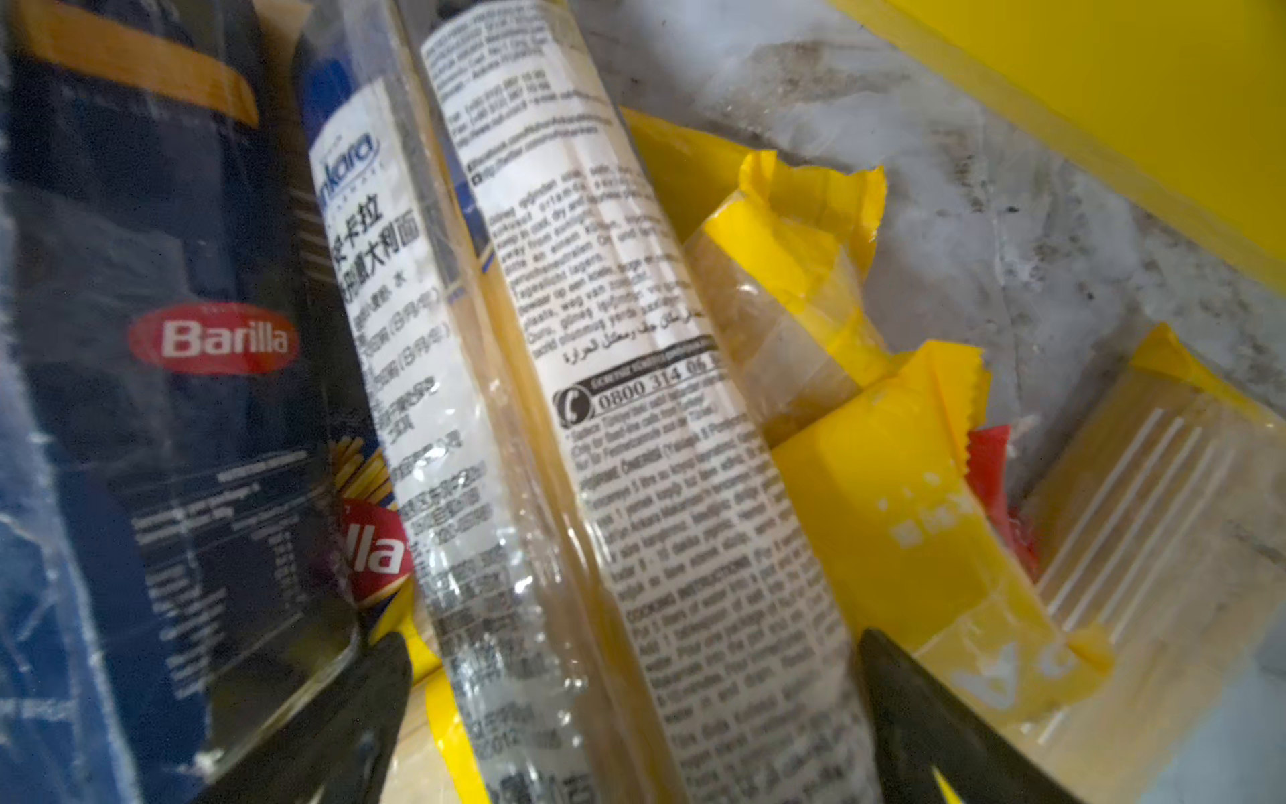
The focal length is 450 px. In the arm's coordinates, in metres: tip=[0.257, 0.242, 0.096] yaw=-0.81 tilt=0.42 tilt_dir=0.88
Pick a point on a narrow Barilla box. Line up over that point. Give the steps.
Narrow Barilla box: at (369, 543)
Going straight down, the gripper lands at: (627, 656)
Gap right in the image ≈ -0.089 m
Gap up in the image ≈ 0.002 m
Image right, in the arm's axes = (cos(yaw), sin(yaw)) = (cos(-0.81), sin(-0.81)) = (0.689, -0.724)
Image up, in the arm's axes = (-sin(yaw), cos(yaw)) = (0.724, 0.689)
Move = gap right * image right + gap up * image up = -0.089 * (0.689, -0.724) + 0.002 * (0.724, 0.689) = (-0.060, 0.066) m
Target = tip + move = (0.257, 0.242) + (-0.060, 0.066) = (0.197, 0.308) m
Length of the move = sqrt((-0.060)^2 + 0.066^2) = 0.089 m
Lined up already (within 0.02 m)? 0.089 >= 0.02, so no
